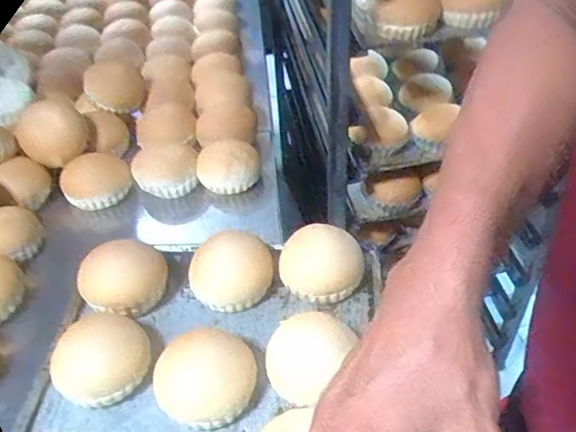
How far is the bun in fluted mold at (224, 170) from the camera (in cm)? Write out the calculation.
Opposite edges: (196, 167), (261, 167)
Real size ≈ 8.7 cm
Apparent size = 261 - 196 = 65 px
Focal length ≈ 550 px
Distance = focal length * real size / apparent size = 550 * 8.7 / 65 = 73.6 cm
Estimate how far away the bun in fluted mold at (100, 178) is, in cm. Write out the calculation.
Opposite edges: (59, 181), (133, 181)
Real size ≈ 10.0 cm
Apparent size = 133 - 59 = 74 px
Distance = focal length * real size / apparent size = 550 * 10.0 / 74 = 74.3 cm
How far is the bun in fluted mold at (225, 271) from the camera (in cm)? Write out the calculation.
Opposite edges: (188, 272), (274, 272)
Real size ≈ 9.1 cm
Apparent size = 274 - 188 = 86 px
Distance = focal length * real size / apparent size = 550 * 9.1 / 86 = 58.2 cm
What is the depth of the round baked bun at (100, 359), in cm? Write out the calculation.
Opposite edges: (50, 359), (151, 359)
Real size ≈ 9.7 cm
Apparent size = 151 - 50 = 101 px
Distance = focal length * real size / apparent size = 550 * 9.7 / 101 = 52.8 cm
